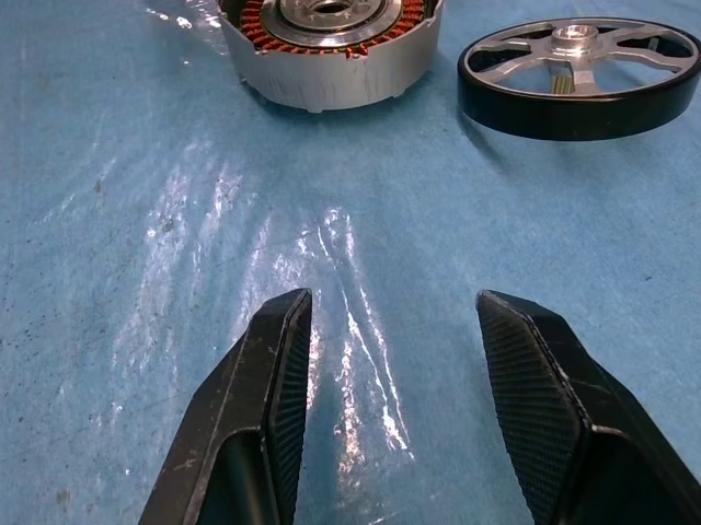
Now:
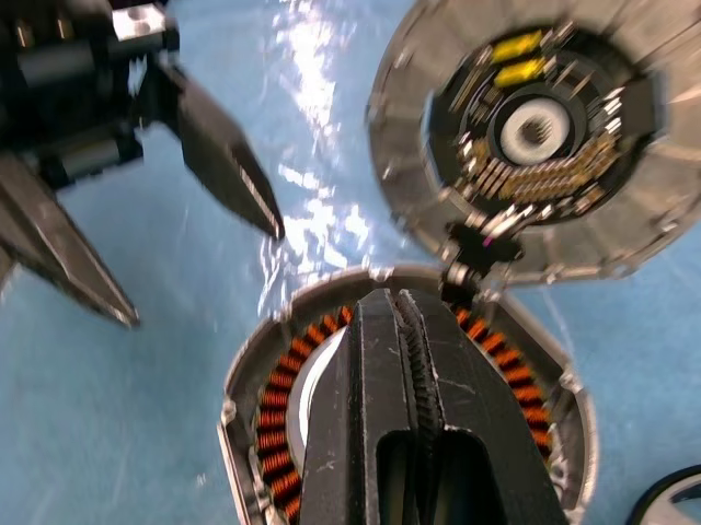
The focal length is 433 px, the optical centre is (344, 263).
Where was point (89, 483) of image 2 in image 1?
[131, 107]
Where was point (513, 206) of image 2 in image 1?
out of view
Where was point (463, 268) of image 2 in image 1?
out of view
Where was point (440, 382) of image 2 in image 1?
on the gripper
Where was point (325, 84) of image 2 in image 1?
out of view
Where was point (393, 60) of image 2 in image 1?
out of view
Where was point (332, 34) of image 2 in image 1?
out of view
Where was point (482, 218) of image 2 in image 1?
out of view
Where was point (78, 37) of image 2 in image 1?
out of view
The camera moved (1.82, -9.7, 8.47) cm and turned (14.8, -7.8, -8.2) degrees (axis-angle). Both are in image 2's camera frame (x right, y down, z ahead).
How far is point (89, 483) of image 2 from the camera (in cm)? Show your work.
In image 1: (131, 107)
Lens distortion: small
With the camera's turn undone = (131, 107) rotated by (-14.8, 7.8, 8.2) degrees = (224, 208)
Parallax in y = 208 - 483 = -275 px
Pixels from centre = 208 - 263 = -55 px
Depth = (focal length * move down - pixels from centre * move ahead) / parallax = (433 * (-9.7) - (-55) * 8.47) / (-275) = (-4200.1 - (-465.85)) / (-275) = -3734.25 / (-275) = 13.6 cm
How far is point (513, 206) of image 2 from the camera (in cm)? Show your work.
In image 1: out of view, so can't triangulate
Estimated depth ~ 12.4 cm
